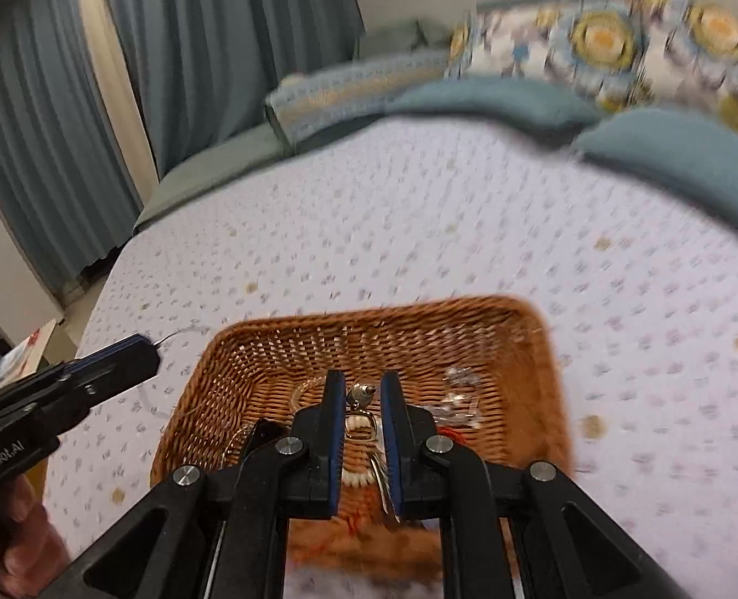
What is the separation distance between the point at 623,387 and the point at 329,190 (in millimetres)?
604

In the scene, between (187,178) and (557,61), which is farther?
(187,178)

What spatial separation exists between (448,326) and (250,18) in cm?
228.8

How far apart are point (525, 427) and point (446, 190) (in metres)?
0.443

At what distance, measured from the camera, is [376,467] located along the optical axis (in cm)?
20.6

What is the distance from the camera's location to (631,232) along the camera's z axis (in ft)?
1.106

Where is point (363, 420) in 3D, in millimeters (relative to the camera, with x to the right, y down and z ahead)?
(-4, 89, 237)

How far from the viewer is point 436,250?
42.0cm

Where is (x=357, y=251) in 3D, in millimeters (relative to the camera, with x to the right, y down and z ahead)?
(-16, -65, 459)

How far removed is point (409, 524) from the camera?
0.172 metres

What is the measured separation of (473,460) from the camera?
74 mm

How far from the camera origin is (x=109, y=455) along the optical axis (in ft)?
0.883

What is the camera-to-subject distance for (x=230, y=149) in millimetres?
1521

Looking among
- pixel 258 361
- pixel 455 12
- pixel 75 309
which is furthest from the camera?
pixel 75 309

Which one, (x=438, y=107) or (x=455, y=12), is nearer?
(x=438, y=107)

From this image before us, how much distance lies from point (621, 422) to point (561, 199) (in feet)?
1.160

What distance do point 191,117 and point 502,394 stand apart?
2.234 meters

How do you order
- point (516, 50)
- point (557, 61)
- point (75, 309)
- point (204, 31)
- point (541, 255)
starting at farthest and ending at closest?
point (75, 309) → point (204, 31) → point (516, 50) → point (557, 61) → point (541, 255)

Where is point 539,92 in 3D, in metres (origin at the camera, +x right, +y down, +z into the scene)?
(0.351, -0.418, 0.527)

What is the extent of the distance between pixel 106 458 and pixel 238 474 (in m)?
0.360

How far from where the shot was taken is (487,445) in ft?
0.696

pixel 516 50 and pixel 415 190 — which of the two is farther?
pixel 516 50

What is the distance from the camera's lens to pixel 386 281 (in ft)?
1.295
